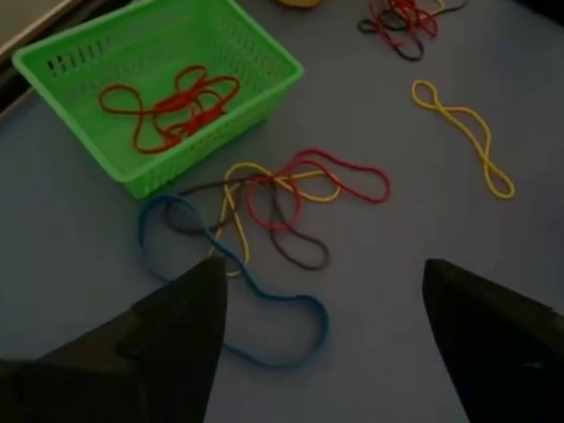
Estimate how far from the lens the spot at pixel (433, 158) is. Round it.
36 cm
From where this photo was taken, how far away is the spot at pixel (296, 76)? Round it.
29 cm
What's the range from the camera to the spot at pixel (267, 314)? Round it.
28 cm
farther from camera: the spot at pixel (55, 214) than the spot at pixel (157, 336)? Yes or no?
Yes
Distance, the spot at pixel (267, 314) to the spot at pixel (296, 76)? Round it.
16 cm
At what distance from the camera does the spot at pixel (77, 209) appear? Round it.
28 cm
